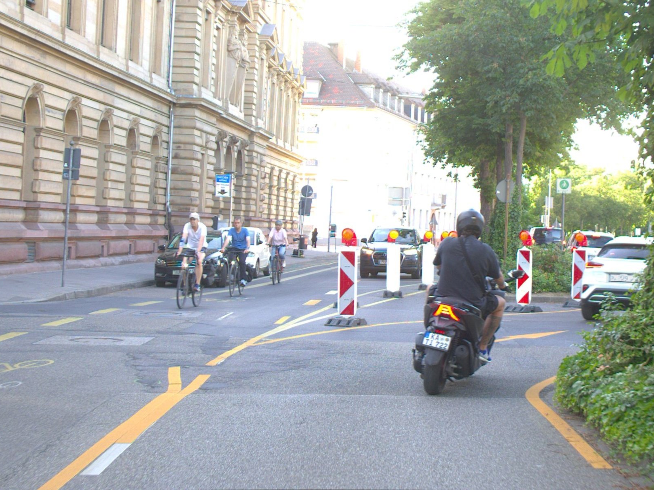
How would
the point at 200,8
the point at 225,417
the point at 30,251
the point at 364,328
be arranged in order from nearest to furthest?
the point at 225,417
the point at 364,328
the point at 30,251
the point at 200,8

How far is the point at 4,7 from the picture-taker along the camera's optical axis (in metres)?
29.3

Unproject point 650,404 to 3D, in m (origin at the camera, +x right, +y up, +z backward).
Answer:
(2.19, -1.07, -9.50)

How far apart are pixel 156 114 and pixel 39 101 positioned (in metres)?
11.8

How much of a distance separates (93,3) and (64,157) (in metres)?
4.88

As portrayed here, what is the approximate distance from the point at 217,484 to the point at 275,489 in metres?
0.41

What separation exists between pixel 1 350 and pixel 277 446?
7.72 m

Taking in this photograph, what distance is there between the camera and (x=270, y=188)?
6564 centimetres

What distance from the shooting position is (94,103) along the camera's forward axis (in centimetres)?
3767

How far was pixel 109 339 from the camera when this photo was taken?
58.6ft

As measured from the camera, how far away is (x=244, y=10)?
185 feet

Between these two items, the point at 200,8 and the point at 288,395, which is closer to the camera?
the point at 288,395

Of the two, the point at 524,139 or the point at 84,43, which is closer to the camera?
the point at 84,43

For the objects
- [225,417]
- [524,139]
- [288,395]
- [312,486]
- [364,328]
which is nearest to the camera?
[312,486]

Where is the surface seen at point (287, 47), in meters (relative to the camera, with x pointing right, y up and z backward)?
(-2.02, 10.13, -72.12)

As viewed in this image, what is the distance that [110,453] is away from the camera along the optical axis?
30.9 ft

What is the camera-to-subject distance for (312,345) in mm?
17946

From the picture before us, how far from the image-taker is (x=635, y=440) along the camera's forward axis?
922cm

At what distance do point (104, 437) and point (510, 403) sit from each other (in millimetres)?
3896

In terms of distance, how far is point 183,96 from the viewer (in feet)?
157

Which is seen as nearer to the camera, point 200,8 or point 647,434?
point 647,434

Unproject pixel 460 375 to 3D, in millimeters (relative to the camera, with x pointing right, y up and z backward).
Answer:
(1221, -1186, -12881)

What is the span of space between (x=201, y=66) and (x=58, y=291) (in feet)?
75.0
